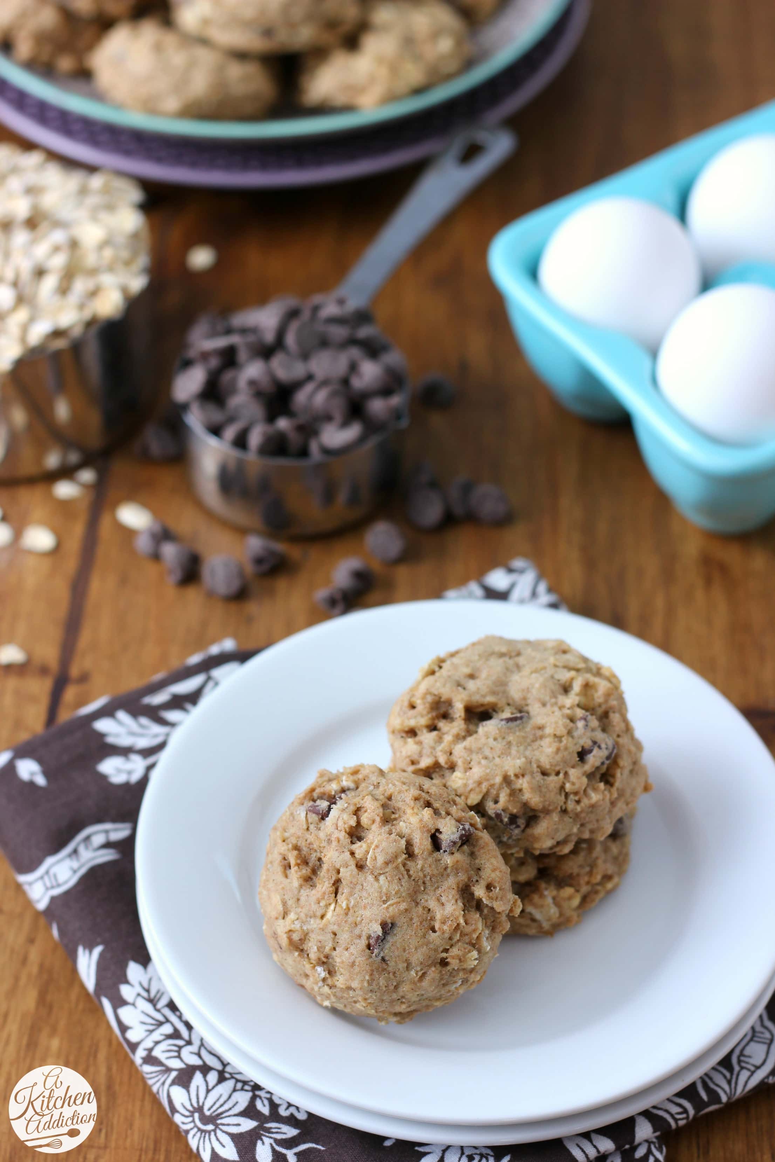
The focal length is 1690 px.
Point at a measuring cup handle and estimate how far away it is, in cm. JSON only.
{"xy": [429, 205], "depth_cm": 55.3}
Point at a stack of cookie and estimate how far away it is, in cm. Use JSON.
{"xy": [458, 832], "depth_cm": 37.0}
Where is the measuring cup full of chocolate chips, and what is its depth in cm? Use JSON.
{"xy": [315, 378], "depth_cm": 48.8}
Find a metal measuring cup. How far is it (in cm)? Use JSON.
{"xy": [374, 458], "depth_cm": 48.9}
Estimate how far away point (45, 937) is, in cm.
41.9
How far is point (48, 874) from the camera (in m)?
0.42
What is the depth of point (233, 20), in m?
0.54
